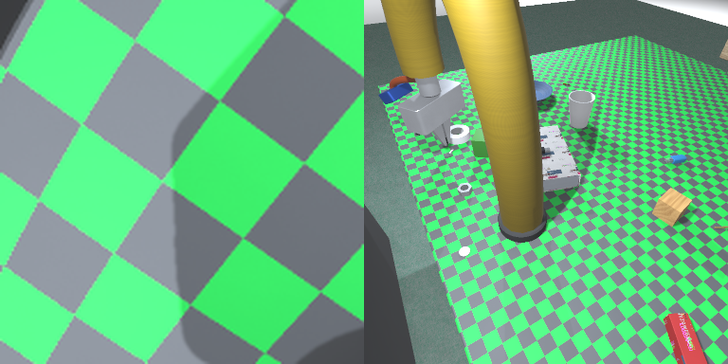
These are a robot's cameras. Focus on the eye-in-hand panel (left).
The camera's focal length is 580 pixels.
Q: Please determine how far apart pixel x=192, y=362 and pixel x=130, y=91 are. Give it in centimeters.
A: 6.5
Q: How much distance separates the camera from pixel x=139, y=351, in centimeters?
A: 13.6
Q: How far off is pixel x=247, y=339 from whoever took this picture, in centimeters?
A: 12.9
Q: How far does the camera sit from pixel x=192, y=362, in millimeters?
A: 134
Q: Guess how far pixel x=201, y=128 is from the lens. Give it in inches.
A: 4.6
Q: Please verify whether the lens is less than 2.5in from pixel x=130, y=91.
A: no
